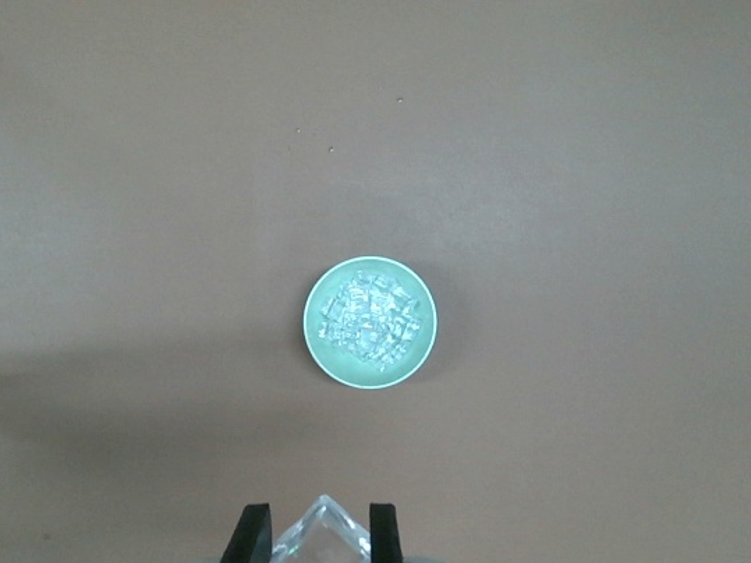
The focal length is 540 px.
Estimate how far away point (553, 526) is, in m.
0.625
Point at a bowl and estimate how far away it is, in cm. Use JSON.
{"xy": [343, 365], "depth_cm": 57.5}
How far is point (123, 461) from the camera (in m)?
0.624
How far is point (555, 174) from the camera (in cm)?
56.9
